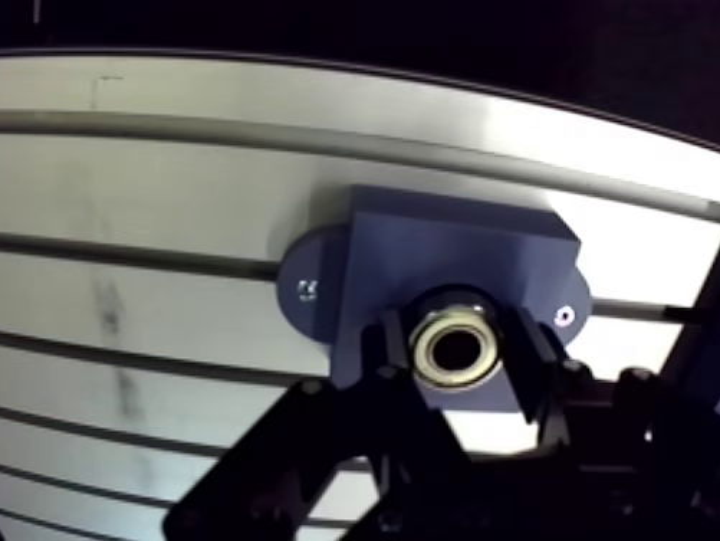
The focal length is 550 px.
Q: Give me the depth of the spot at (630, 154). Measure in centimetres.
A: 18.0 centimetres
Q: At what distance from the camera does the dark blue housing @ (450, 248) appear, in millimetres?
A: 169 millimetres
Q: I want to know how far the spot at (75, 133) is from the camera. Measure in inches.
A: 6.8 inches
